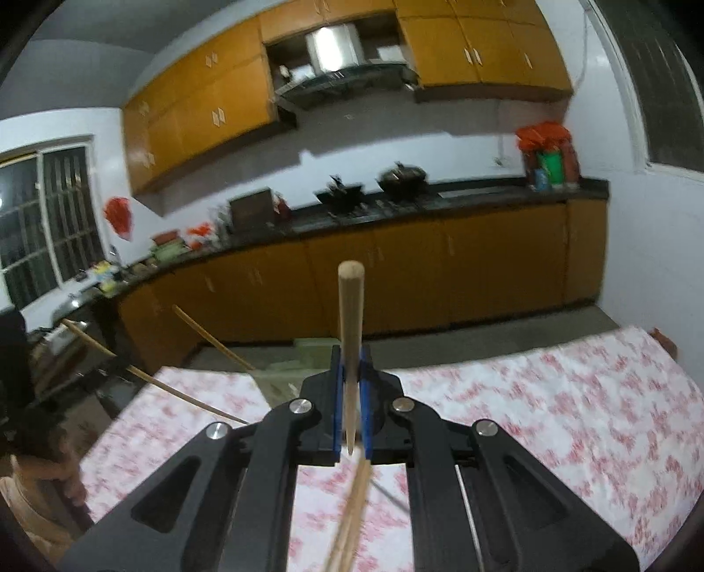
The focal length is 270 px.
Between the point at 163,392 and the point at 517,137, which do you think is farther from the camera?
the point at 517,137

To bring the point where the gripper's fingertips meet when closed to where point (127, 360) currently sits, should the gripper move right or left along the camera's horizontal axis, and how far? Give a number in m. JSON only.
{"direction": "left", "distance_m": 0.234}

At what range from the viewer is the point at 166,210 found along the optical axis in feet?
7.320

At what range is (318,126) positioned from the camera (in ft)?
5.732

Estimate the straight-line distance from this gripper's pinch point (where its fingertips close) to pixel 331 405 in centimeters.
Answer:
5.1

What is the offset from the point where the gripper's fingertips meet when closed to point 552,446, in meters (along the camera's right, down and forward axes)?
(0.272, 0.179, 0.110)

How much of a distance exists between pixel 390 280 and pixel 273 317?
0.814 meters

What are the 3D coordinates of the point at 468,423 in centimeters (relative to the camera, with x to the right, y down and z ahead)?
(17.4, 19.9, 33.3)

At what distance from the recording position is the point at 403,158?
1743 mm

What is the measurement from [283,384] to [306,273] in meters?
1.289

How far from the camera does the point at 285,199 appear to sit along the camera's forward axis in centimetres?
199.8

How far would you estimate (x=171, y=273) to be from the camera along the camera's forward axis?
1763mm

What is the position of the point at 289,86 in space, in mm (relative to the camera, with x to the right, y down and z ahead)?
(-362, -1200, 1263)

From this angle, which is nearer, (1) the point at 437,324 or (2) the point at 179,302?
(1) the point at 437,324

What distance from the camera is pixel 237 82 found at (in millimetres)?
1329

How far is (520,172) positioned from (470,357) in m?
1.406

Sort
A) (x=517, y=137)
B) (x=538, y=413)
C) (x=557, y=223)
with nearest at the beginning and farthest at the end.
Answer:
(x=538, y=413) < (x=557, y=223) < (x=517, y=137)

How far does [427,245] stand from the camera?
139.9 centimetres

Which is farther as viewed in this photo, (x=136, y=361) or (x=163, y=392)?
(x=136, y=361)

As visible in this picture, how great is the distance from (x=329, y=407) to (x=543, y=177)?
1961 millimetres

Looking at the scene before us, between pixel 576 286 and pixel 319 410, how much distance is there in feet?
6.266

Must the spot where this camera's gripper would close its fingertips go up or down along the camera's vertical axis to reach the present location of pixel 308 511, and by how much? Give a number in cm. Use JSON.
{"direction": "down", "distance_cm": 24.4}

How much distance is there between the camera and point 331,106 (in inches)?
65.88

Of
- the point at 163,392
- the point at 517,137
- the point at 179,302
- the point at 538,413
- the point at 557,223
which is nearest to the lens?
the point at 538,413

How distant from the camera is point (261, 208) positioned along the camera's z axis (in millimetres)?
2006

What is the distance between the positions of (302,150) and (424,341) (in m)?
1.604

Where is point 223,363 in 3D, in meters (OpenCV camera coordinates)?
(-0.920, 0.554, 1.761)
